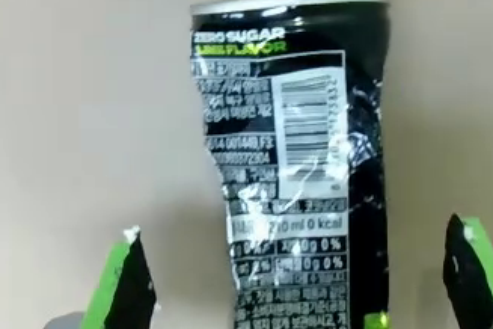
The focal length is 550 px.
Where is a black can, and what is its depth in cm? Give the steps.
Pixel: (296, 209)
Edge pixels: (226, 207), (385, 206)
Apparent span = √((385 − 226)² + (207 − 206)²) = 159 px
Actual span ≈ 3.4 cm
Depth = focal length × actual span ÷ apparent span = 550 × 3.4 ÷ 159 = 11.8 cm
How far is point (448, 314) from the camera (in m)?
0.138
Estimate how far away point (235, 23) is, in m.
0.110
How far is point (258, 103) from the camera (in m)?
0.111
